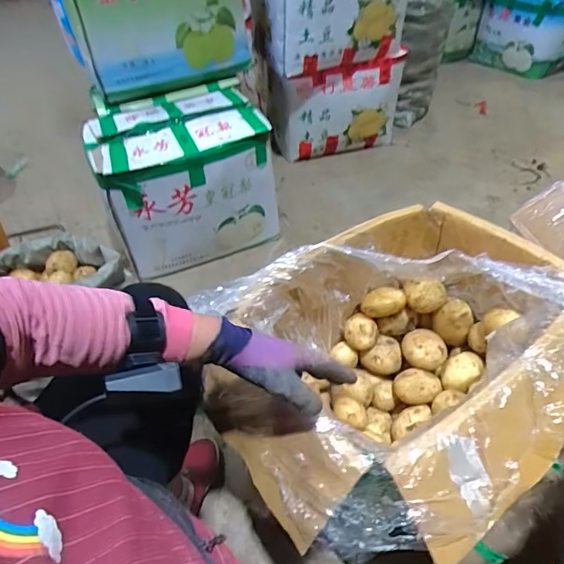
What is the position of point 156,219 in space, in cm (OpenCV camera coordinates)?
(-33.9, -16.7, 121.2)

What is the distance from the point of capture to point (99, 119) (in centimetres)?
132.2

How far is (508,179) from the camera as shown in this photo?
1611mm

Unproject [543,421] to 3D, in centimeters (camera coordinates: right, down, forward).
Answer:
(31.8, 16.9, 54.8)

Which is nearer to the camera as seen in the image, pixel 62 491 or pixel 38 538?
pixel 38 538

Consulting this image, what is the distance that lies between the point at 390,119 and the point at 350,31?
1.293ft

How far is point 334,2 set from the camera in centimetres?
143.7

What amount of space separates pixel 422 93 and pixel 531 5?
3.176ft

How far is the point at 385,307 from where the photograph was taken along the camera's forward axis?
89.2 cm

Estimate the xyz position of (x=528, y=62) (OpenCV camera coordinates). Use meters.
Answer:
(1.319, -1.174, 2.412)

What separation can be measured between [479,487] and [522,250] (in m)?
0.420

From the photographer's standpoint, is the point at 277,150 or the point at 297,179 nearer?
the point at 297,179

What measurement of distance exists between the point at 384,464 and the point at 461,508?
0.347 feet

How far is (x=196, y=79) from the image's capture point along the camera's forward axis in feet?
4.639

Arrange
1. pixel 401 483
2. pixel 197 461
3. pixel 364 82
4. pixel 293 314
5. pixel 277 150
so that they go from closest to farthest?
pixel 401 483 → pixel 293 314 → pixel 197 461 → pixel 364 82 → pixel 277 150

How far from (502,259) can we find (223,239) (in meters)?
0.779

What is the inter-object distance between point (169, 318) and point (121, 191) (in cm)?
77.1

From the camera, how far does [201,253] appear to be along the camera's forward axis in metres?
1.318

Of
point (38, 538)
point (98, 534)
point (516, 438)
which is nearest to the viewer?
point (38, 538)

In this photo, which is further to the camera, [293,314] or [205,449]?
[205,449]

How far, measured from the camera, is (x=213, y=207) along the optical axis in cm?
121.6

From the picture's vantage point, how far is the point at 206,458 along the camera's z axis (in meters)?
0.898

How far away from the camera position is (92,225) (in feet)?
4.960
